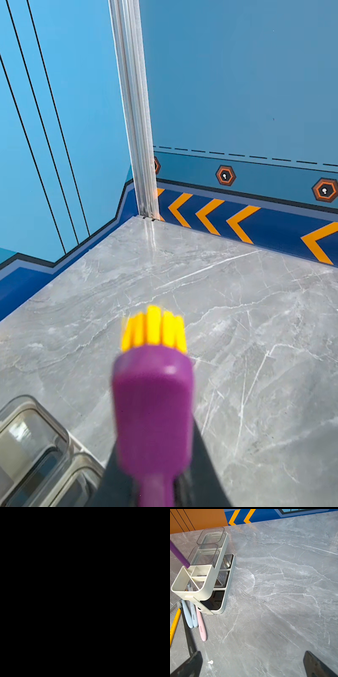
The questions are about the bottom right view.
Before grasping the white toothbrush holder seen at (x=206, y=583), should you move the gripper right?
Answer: no
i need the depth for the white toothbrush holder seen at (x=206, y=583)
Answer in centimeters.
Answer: 22.4 centimetres
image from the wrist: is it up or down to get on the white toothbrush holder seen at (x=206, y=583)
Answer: up
